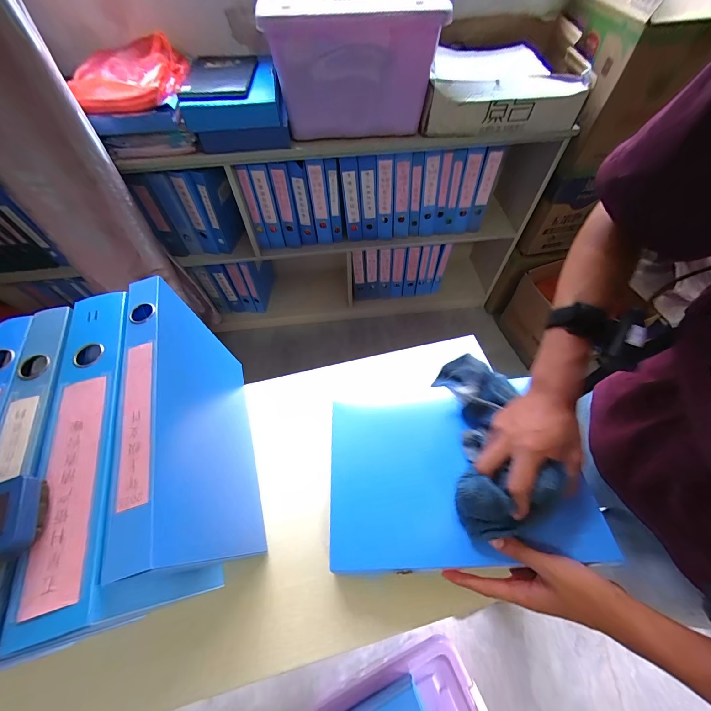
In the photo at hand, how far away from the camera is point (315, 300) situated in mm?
1453

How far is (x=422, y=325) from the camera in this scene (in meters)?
1.640

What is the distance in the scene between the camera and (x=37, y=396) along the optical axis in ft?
0.992

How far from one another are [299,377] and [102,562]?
0.378 m

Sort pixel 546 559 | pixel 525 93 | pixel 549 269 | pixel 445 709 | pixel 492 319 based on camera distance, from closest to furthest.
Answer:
pixel 546 559
pixel 445 709
pixel 525 93
pixel 549 269
pixel 492 319

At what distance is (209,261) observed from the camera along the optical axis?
3.889ft

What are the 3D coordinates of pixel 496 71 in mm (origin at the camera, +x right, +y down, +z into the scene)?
(366, -735, 800)

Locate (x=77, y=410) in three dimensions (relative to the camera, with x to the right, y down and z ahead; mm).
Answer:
(-260, 51, 289)

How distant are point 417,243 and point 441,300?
438mm

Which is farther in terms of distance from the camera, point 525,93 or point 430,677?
point 525,93

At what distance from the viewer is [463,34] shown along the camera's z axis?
2.967ft

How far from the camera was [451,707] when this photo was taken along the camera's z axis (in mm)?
687

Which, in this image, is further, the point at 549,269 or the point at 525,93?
the point at 549,269

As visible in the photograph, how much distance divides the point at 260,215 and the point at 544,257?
113.6cm

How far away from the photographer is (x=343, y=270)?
1547mm

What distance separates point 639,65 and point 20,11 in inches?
52.89

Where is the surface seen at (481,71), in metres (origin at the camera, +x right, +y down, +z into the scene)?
(0.325, -0.732, 0.797)

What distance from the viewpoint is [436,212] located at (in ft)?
3.722

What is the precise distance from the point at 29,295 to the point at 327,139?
1.301 m

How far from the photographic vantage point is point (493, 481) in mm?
345

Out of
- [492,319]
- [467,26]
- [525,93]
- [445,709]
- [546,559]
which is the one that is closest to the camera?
[546,559]

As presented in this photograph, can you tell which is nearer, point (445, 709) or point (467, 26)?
point (445, 709)

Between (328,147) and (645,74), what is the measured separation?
0.830m
